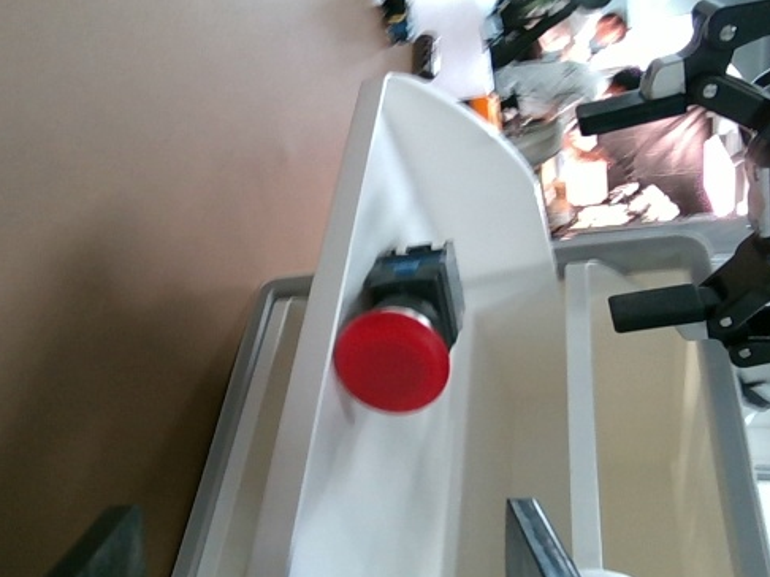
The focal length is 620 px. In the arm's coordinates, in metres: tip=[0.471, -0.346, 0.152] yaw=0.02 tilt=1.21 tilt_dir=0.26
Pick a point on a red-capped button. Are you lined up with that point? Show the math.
Red-capped button: at (390, 359)
Going straight down, the gripper lands at: (288, 511)
Offset right in the picture ≈ 0.033 m
Offset up in the picture ≈ 0.041 m
Picture right, in the arm's axes = (cos(yaw), sin(yaw)) = (cos(0.02), sin(0.02)) = (1.000, 0.020)
Picture up, in the arm's axes = (-sin(yaw), cos(yaw)) = (-0.020, 1.000)
Move = offset right × picture right + offset up × picture up = 0.033 × (1.000, 0.020) + 0.041 × (-0.020, 1.000) = (0.032, 0.042) m
Goal = tip + move = (0.471, -0.346) + (0.032, 0.042) = (0.503, -0.304) m
Length of the move = √(0.032² + 0.042²) = 0.053 m
Lined up (within 0.02 m)? 0.053 ≥ 0.02, so no
